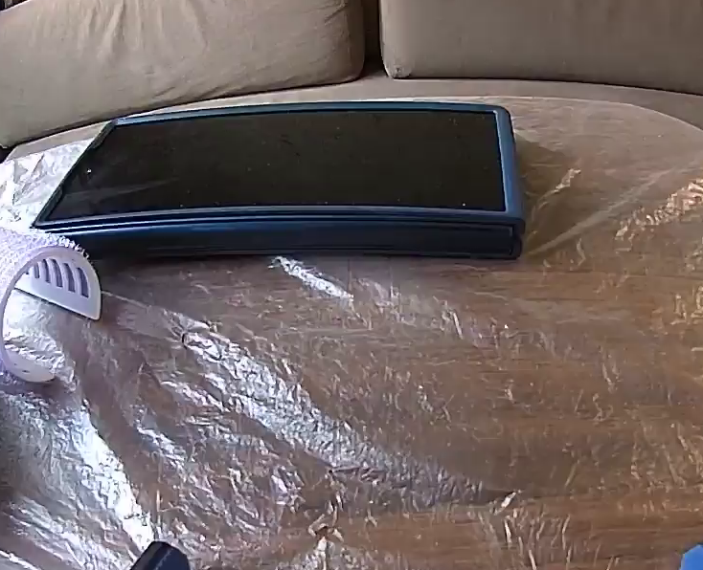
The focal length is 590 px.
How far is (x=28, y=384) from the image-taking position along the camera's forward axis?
0.484 ft

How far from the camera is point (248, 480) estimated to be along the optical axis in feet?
0.389

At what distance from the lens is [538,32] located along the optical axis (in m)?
1.075

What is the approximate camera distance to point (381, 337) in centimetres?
14.2

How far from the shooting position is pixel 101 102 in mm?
1229

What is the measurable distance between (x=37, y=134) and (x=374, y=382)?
1458mm

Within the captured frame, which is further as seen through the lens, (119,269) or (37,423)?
(119,269)

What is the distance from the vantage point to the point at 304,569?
103mm

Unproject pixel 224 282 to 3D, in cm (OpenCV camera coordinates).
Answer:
(-3.6, -0.1, 16.3)

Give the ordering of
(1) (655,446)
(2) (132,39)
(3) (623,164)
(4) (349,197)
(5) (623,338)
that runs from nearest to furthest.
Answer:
(1) (655,446) < (5) (623,338) < (4) (349,197) < (3) (623,164) < (2) (132,39)

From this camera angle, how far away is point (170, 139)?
19.5 cm

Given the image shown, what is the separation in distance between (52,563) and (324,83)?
1.194 meters

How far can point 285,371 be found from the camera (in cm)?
13.8

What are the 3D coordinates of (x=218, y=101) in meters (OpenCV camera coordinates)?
(-0.292, -0.400, 1.213)

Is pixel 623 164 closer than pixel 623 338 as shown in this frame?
No

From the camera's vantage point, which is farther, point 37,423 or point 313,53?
point 313,53

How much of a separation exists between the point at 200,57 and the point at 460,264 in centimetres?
117.2

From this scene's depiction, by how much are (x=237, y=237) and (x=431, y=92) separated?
1.046 meters

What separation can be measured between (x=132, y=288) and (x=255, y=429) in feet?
0.221

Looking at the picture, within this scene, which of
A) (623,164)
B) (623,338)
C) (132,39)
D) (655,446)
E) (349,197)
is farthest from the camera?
(132,39)

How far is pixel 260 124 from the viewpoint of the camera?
19.4 cm

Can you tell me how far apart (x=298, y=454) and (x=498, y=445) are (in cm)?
4.3

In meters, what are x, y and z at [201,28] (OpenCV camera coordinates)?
(-0.324, -0.543, 1.127)
